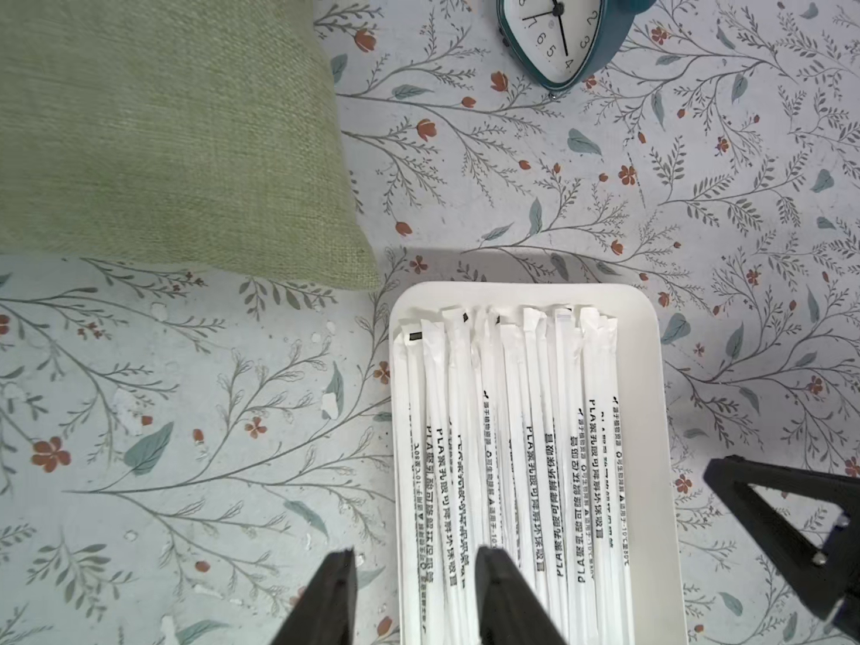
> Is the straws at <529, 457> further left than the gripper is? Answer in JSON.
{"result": false}
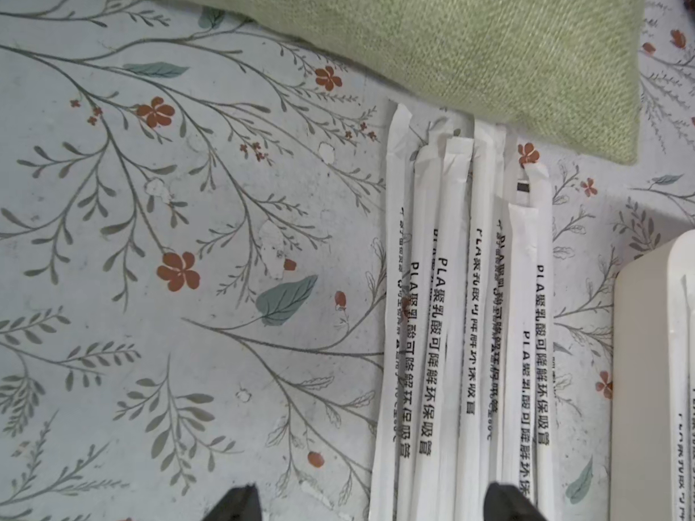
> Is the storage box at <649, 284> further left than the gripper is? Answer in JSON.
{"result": false}
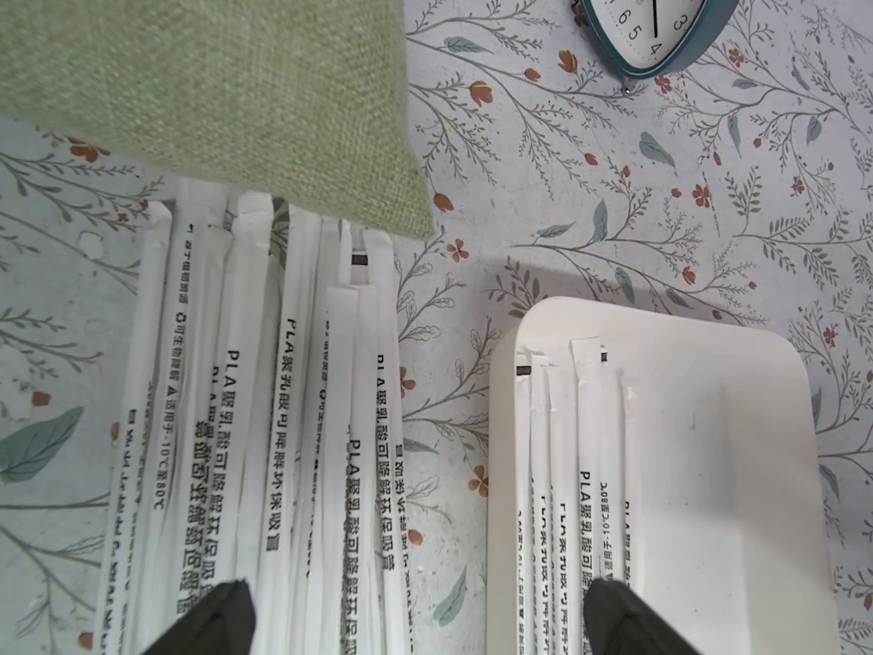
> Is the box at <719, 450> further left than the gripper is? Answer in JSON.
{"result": false}
